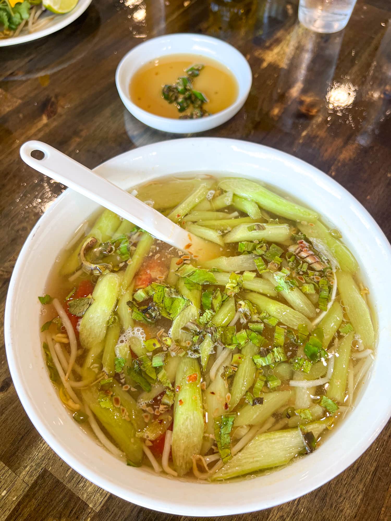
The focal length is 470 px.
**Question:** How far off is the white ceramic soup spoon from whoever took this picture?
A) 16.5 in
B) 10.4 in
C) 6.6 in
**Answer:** B)

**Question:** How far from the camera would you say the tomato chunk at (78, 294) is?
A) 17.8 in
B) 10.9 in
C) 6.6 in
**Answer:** B)

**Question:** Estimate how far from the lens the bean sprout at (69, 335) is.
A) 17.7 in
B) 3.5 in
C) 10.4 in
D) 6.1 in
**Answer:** C)

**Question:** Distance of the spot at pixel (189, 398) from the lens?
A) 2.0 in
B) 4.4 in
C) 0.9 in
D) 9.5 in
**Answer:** D)

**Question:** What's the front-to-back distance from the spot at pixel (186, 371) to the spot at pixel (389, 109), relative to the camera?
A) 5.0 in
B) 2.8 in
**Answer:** A)

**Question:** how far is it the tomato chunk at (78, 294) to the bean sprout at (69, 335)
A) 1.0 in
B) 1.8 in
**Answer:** A)

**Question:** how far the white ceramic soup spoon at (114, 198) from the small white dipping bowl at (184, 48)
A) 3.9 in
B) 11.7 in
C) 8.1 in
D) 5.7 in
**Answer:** C)

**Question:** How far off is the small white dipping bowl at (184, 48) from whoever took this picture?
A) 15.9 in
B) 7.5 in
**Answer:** A)

